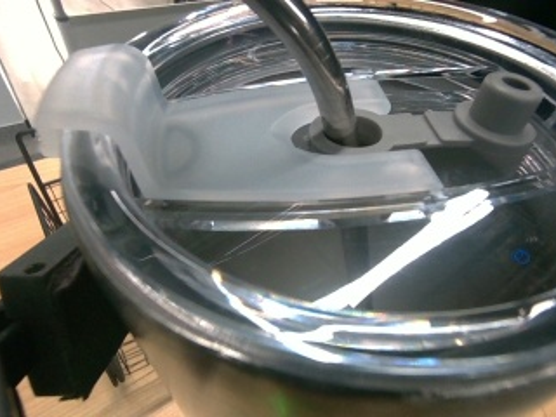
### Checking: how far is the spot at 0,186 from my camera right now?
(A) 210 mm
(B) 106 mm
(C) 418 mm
C

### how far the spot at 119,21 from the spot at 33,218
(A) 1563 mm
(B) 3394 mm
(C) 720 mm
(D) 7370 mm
A

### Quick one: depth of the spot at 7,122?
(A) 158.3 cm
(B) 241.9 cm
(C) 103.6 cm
A

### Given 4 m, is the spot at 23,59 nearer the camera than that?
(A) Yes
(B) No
A

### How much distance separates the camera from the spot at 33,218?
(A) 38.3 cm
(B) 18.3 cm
A

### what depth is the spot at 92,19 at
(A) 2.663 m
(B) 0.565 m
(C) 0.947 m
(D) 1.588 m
D

